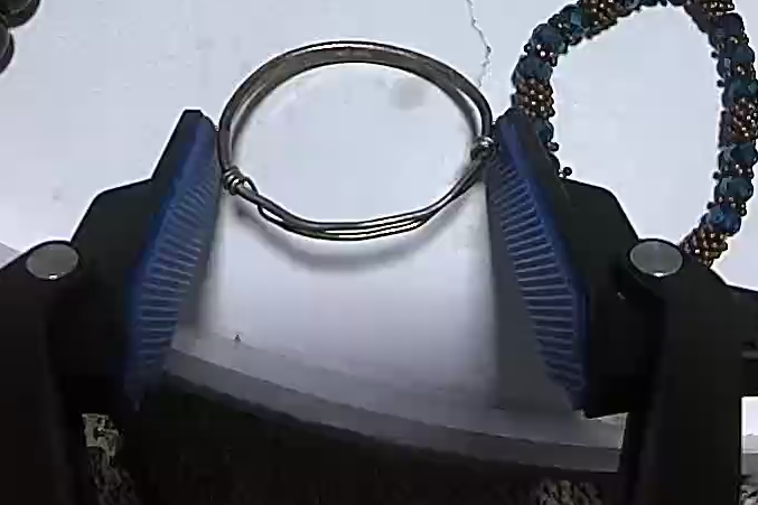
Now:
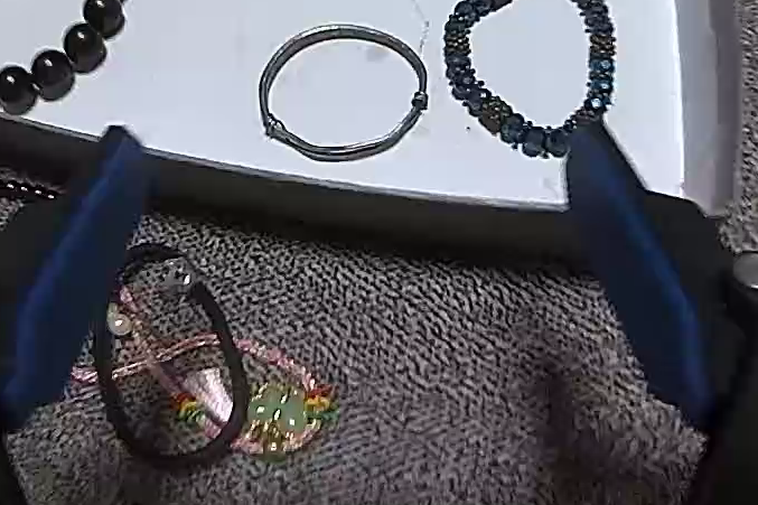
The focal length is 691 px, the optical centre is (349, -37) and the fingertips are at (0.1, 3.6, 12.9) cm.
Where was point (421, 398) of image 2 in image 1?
out of view
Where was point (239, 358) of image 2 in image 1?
out of view
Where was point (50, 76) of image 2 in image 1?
out of view
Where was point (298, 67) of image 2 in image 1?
[288, 103]
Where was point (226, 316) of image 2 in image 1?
[165, 498]
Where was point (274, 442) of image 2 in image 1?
out of view
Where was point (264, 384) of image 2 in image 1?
out of view
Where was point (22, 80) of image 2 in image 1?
out of view
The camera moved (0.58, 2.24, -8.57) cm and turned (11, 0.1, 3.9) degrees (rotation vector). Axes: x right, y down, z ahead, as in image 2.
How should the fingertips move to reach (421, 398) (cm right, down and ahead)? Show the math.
In image 1: out of view, so can't triangulate
Depth by eye ≈ 14.0 cm
Right of the camera ≈ 1.7 cm
Down from the camera ≈ 10.3 cm
Offset = (right, down, depth) − fingertips = (1.7, 10.3, 14.0) − (0.1, 3.6, 12.9) = (1.6, 6.7, 1.1) cm
Is that point where the fingertips would close? no
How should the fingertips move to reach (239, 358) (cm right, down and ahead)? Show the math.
In image 1: out of view, so can't triangulate
Depth by eye ≈ 14.6 cm
Right of the camera ≈ -2.7 cm
Down from the camera ≈ 9.6 cm
Offset = (right, down, depth) − fingertips = (-2.7, 9.6, 14.6) − (0.1, 3.6, 12.9) = (-2.8, 6.0, 1.7) cm
Is that point where the fingertips would close? no
